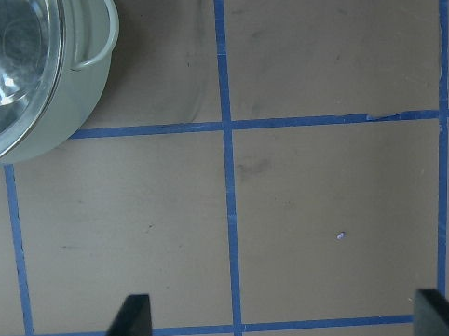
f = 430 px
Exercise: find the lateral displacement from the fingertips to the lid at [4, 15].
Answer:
Approximately 24.8 centimetres to the left.
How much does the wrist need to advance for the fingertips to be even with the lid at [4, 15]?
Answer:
27.2 centimetres or so.
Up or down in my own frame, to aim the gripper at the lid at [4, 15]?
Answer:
It's up.
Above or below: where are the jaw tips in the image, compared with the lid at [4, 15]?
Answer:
The jaw tips appear below the lid at [4, 15] in the image.
